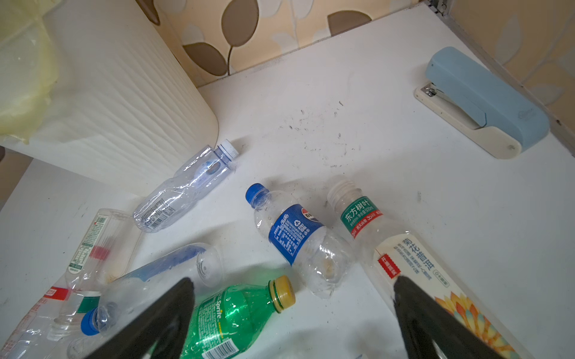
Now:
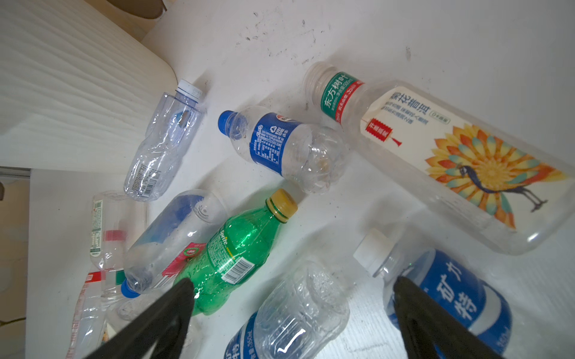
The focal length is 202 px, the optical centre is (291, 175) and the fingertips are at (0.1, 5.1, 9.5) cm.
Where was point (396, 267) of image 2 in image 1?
out of view
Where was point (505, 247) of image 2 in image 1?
out of view
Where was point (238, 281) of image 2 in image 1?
out of view
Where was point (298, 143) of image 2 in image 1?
[312, 241]
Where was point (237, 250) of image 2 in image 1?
[228, 329]
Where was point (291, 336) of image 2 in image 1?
out of view
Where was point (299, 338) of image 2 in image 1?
out of view
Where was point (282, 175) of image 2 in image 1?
[291, 264]
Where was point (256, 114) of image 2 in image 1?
[284, 201]
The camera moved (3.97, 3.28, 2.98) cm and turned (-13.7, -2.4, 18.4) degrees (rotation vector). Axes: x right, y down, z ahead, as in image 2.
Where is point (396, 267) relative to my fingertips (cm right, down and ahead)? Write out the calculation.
Match in image 1: out of view, so can't triangulate
Depth ≈ 15.5 cm
Right of the camera ≈ 8.0 cm
Down from the camera ≈ 6.6 cm
Offset = (right, down, depth) − fingertips = (8.0, 6.6, 15.5) − (0.1, 5.1, 9.5) = (7.9, 1.5, 6.0) cm
If I closed now, would that point be between the fingertips? no
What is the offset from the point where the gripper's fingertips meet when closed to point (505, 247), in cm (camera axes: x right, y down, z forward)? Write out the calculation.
Match in image 1: out of view, so can't triangulate
Depth ≈ 12.0 cm
Right of the camera ≈ 12.8 cm
Down from the camera ≈ 4.0 cm
Offset = (right, down, depth) − fingertips = (12.8, 4.0, 12.0) − (0.1, 5.1, 9.5) = (12.7, -1.1, 2.5) cm
If I closed now, would that point be between the fingertips? no
